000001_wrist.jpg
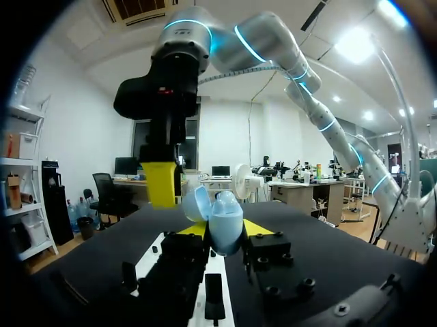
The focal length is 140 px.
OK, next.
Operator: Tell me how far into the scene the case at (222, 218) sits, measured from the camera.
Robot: Close to 0.08 metres.
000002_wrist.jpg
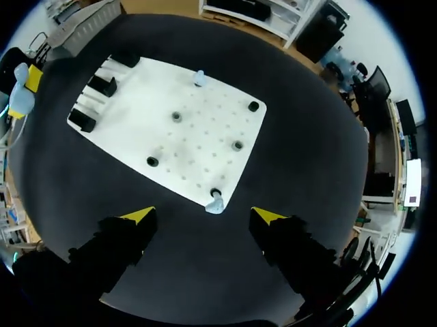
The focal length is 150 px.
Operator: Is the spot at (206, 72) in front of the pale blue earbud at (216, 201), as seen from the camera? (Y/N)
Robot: N.
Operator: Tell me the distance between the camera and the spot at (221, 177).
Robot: Close to 0.17 metres.
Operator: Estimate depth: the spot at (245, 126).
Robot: That's 0.18 metres.
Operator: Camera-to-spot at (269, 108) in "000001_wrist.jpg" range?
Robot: 2.70 metres, roughly.
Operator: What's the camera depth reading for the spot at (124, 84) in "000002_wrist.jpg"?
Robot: Depth: 0.17 metres.
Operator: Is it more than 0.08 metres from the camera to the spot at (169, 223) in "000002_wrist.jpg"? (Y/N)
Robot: Y.
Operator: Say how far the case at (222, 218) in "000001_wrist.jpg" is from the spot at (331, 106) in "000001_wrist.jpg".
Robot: I get 3.72 metres.
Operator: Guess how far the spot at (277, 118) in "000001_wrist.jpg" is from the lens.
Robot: 2.70 metres from the camera.
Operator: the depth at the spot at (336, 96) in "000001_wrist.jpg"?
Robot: About 2.01 metres.
